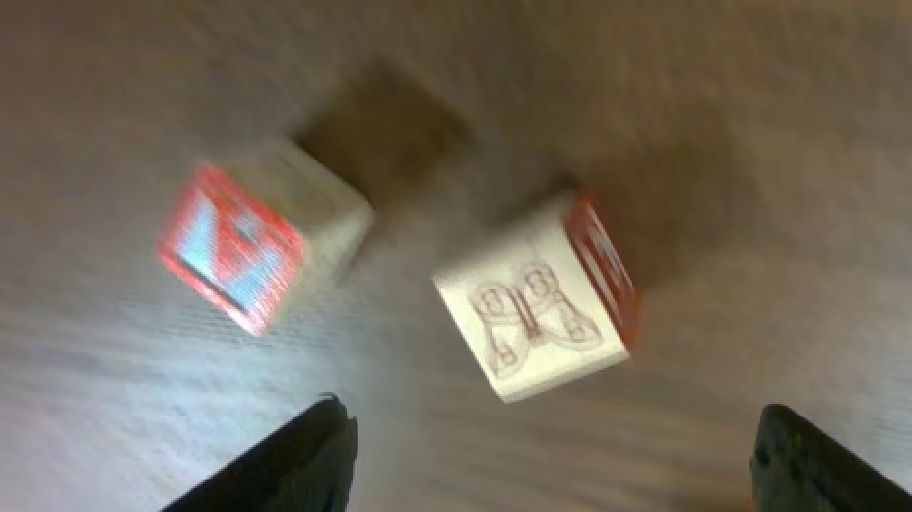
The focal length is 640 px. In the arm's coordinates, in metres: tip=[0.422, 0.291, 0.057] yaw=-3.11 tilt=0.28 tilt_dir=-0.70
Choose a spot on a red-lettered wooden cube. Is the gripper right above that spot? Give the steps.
Red-lettered wooden cube: pixel (540, 298)
Going straight down, the gripper lands at: (585, 335)
Gap right in the picture ≈ -0.010 m
Gap up in the picture ≈ 0.006 m
Picture right, in the arm's axes = (cos(yaw), sin(yaw)) = (cos(-3.11), sin(-3.11)) = (-1.000, -0.032)
Picture up, in the arm's axes = (-sin(yaw), cos(yaw)) = (0.032, -1.000)
Move = gap right × picture right + gap up × picture up = -0.010 × (-1.000, -0.032) + 0.006 × (0.032, -1.000) = (0.010, -0.006) m
New position = tip + move = (0.422, 0.291) + (0.010, -0.006) = (0.432, 0.285) m
Length of the move = √(0.010² + (-0.006)²) = 0.012 m
Lined up (within 0.02 m)? 0.012 < 0.02, so yes
